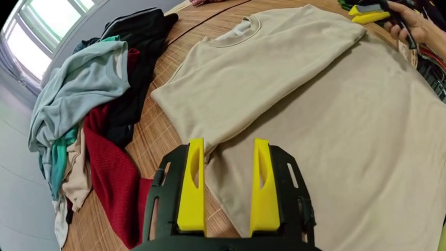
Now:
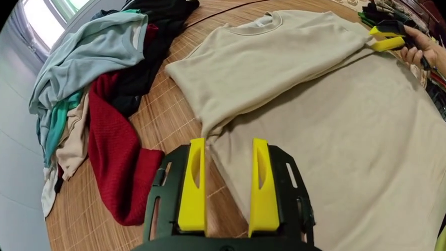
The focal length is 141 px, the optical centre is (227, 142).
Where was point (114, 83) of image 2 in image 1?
[105, 115]
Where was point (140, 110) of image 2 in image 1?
[134, 140]
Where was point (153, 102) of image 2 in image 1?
[145, 131]
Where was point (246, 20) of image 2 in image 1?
[224, 29]
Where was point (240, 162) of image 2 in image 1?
[231, 185]
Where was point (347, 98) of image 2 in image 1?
[334, 102]
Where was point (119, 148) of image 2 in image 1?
[120, 179]
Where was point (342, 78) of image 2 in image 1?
[327, 80]
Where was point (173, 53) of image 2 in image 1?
[158, 75]
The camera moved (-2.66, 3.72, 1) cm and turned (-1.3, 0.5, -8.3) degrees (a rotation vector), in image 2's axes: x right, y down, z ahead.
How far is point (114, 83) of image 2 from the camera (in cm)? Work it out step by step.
In image 1: (105, 115)
Lens distortion: too large to triangulate
Depth by eye ≈ 36.1 cm
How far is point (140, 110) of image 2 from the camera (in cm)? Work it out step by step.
In image 1: (134, 140)
Lens distortion: too large to triangulate
Depth by eye ≈ 38.0 cm
